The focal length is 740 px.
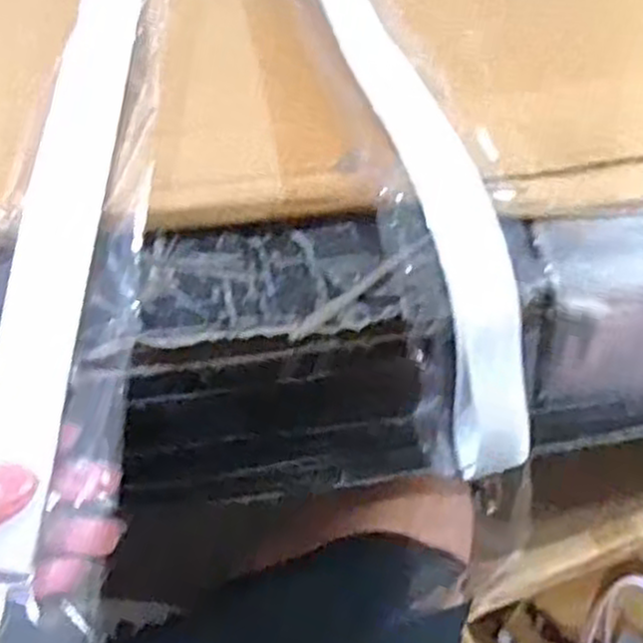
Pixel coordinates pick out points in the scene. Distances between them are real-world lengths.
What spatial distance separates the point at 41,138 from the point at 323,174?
12.1 cm

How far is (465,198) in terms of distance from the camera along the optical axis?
314 mm

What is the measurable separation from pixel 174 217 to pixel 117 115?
0.182 feet

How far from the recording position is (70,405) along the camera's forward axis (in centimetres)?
28.0

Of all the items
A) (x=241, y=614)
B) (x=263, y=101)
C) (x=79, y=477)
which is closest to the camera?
(x=79, y=477)

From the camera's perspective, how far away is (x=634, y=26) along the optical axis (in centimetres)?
37.9

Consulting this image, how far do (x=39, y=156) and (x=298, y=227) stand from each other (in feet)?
0.370

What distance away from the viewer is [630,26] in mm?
379

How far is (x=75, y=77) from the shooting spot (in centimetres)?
31.2

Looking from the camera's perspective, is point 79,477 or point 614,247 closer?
point 79,477

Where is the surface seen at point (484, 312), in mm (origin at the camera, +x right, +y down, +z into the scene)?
(66, -5, 317)

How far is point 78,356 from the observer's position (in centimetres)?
28.1

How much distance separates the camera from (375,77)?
33.6 cm

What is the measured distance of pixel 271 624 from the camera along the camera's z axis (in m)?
0.532

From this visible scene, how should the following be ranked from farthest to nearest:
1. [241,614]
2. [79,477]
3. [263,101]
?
1. [241,614]
2. [263,101]
3. [79,477]

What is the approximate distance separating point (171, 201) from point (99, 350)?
6.6 centimetres

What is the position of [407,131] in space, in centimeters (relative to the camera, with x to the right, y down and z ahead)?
(3.7, -8.4, 32.3)

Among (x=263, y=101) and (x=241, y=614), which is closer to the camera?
(x=263, y=101)

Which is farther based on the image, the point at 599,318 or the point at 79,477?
the point at 599,318

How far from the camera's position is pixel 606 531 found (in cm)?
81.8

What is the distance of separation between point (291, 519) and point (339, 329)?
286mm

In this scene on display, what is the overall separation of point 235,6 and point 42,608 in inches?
11.07

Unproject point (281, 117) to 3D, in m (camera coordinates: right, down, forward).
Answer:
(-0.018, -0.093, 0.326)
